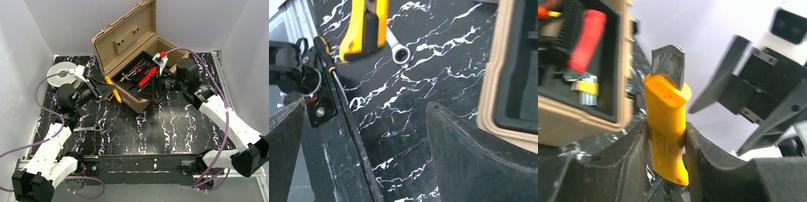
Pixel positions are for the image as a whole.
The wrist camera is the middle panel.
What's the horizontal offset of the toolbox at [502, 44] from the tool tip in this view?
133 millimeters to the right

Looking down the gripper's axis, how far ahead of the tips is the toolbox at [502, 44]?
around 103 millimeters

